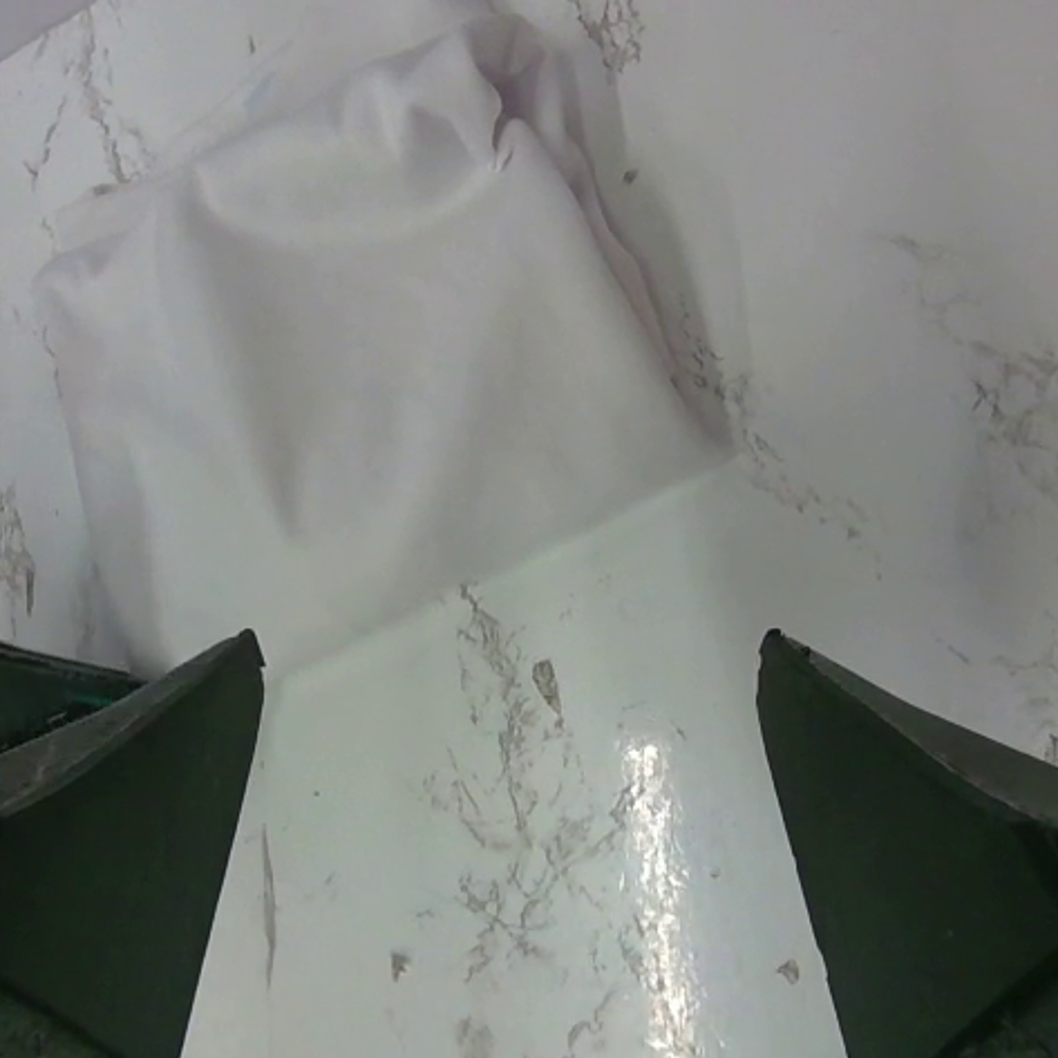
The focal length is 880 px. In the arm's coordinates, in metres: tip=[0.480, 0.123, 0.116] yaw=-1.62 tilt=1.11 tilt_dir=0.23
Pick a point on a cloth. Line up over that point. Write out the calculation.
Cloth: at (361, 363)
Spot straight below the gripper: (686, 672)
Offset right in the picture ≈ -0.084 m
Offset up in the picture ≈ 0.091 m
Picture right, in the arm's axes = (cos(yaw), sin(yaw)) = (cos(-1.62), sin(-1.62)) = (-0.049, -0.999)
Picture up, in the arm's axes = (-sin(yaw), cos(yaw)) = (0.999, -0.049)
Move = offset right × picture right + offset up × picture up = -0.084 × (-0.049, -0.999) + 0.091 × (0.999, -0.049) = (0.095, 0.079) m
Goal = tip + move = (0.480, 0.123) + (0.095, 0.079) = (0.575, 0.202) m
Length of the move = √(0.095² + 0.079²) = 0.124 m
Lined up before moving (within 0.02 m)? 0.124 ≥ 0.02, so no
